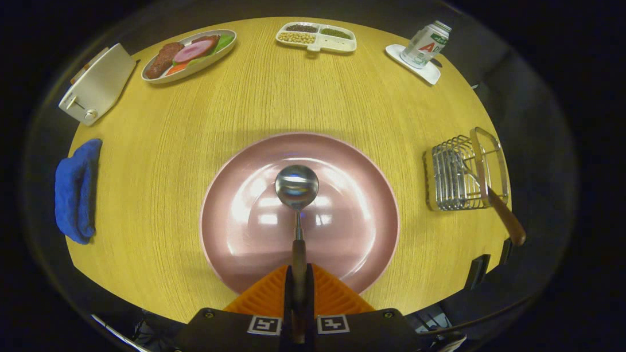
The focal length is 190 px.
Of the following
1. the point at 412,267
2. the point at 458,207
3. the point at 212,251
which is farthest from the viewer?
the point at 412,267

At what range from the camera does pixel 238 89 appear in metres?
0.226

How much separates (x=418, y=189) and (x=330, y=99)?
18.2 centimetres

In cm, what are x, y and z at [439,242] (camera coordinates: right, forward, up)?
(18.2, 20.6, -10.0)

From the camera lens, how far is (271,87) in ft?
0.769

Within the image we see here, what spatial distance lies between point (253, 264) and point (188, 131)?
0.203 meters

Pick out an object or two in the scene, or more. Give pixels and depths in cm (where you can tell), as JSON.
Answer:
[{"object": "wire cutlery holder", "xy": [455, 178]}, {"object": "white coaster", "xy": [428, 74]}, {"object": "folded blue cloth", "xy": [78, 191]}, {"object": "spoon", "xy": [296, 187], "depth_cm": 15.6}, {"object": "white toaster", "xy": [97, 85]}, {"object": "fork", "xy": [495, 201]}]

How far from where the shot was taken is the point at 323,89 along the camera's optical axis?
0.247 m

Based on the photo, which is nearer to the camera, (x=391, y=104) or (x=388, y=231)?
(x=388, y=231)

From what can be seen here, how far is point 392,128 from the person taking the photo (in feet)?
0.798

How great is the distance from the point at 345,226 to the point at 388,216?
0.157ft

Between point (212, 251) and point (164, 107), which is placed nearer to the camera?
point (212, 251)

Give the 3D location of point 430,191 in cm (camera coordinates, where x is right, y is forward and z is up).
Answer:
(15.5, 21.4, -1.9)

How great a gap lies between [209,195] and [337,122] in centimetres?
17.9

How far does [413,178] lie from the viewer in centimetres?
22.6

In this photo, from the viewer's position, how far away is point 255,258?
0.540ft

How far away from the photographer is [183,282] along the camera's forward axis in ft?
0.494

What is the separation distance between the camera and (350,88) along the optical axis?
0.256 metres
